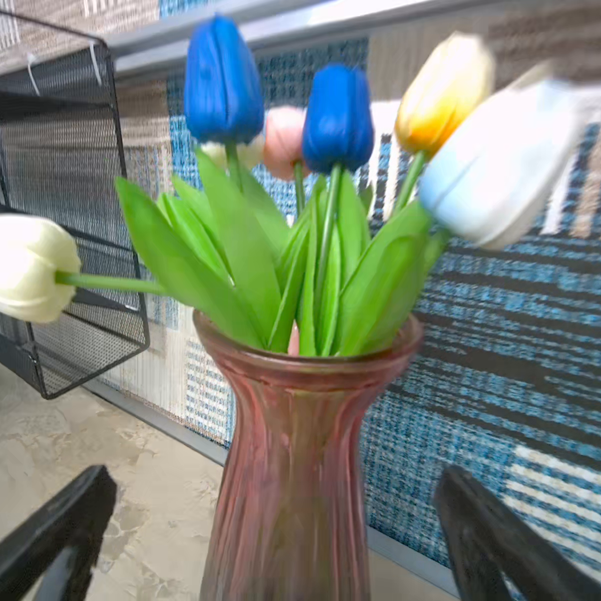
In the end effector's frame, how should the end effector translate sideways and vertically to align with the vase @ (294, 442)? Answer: 0.9 cm right / 2.6 cm down.
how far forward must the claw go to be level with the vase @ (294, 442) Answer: Approximately 3.8 cm.
